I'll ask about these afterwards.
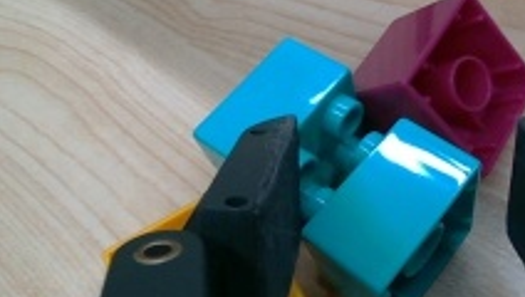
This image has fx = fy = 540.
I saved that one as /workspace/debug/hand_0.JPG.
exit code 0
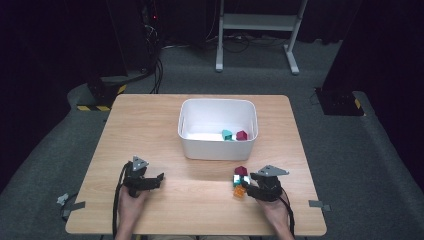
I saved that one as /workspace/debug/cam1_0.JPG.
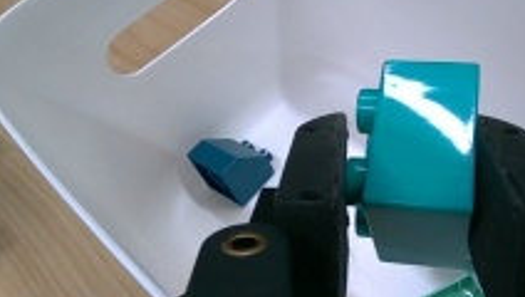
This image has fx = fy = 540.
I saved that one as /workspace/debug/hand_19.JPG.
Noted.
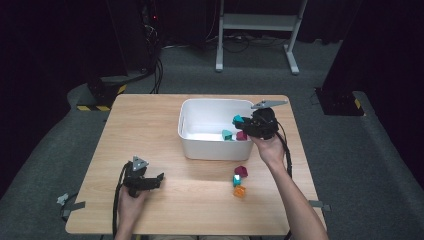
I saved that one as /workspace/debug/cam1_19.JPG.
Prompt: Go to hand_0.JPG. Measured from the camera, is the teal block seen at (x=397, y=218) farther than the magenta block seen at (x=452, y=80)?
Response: No

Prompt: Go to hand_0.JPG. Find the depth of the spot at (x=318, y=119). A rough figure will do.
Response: 112 mm

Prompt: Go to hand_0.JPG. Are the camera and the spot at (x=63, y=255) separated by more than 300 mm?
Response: No

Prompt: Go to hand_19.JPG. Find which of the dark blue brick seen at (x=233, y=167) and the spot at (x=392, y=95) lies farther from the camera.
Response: The dark blue brick seen at (x=233, y=167)

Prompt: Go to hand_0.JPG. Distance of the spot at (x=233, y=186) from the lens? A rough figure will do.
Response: 76 mm

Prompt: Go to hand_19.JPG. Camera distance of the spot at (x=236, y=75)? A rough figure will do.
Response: 327 mm

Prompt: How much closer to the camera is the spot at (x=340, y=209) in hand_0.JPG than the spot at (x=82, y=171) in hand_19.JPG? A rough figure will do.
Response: 163 mm

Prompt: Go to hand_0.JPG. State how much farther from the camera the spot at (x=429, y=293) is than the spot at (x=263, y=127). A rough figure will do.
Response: 22 mm

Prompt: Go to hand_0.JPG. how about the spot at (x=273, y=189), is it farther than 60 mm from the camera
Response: Yes

